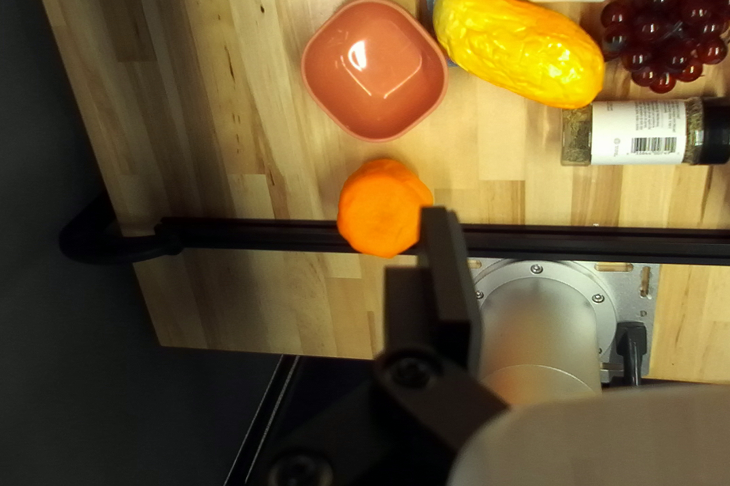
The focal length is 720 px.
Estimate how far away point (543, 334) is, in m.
0.51
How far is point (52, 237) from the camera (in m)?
0.63
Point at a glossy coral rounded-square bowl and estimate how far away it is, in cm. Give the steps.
Position in the image: (371, 56)
Edges: (329, 19), (419, 121)
Size in the image = sqrt((419 - 329)^2 + (121 - 19)^2) = 136 px
Actual size ≈ 9.5 cm
Distance = focal length * actual size / size in the image = 720 * 9.5 / 136 = 50.3 cm
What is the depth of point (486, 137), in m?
0.54
